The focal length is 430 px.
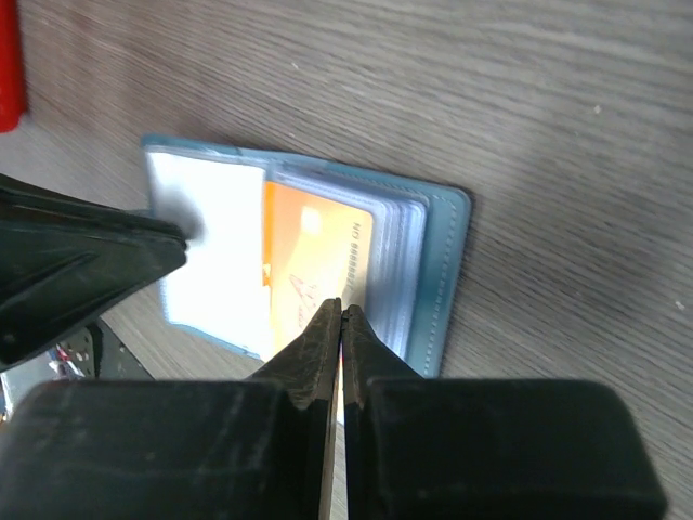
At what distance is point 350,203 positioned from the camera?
142mm

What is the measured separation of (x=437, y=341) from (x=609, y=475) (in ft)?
0.39

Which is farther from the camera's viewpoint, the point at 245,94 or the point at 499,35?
the point at 245,94

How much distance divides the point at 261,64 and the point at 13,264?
12.1 cm

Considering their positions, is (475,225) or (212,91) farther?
(212,91)

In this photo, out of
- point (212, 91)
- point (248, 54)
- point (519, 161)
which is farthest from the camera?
point (212, 91)

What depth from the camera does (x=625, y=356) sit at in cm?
11.5

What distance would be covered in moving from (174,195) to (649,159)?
0.18 m

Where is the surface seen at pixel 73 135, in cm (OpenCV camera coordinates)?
(-19.9, -8.9, 30.4)

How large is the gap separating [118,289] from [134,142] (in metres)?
0.11

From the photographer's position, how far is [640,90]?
3.89 inches

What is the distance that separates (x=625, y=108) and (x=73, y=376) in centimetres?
49.5

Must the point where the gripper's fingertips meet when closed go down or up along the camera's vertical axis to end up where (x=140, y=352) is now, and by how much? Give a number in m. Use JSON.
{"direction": "down", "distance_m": 0.054}

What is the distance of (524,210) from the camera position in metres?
0.12

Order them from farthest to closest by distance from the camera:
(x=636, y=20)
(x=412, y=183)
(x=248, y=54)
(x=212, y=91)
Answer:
1. (x=212, y=91)
2. (x=248, y=54)
3. (x=412, y=183)
4. (x=636, y=20)

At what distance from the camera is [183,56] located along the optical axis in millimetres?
202

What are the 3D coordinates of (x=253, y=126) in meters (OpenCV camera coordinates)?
(-0.041, -0.058, 0.184)

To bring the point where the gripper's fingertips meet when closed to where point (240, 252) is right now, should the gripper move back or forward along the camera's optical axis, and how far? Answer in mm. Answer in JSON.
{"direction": "forward", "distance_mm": 37}

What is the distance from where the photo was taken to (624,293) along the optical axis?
0.11 meters

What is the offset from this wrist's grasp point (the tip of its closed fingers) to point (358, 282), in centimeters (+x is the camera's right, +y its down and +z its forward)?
(0.7, -1.0, -0.2)

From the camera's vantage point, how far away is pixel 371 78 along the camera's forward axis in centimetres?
14.2

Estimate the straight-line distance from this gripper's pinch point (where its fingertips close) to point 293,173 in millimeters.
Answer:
54

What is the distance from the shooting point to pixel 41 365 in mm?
484

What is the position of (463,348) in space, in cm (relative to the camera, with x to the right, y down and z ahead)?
(4.0, 3.1, 14.6)

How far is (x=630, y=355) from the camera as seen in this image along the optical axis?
0.11m

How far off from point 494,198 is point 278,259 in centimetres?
8.6

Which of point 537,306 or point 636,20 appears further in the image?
point 537,306
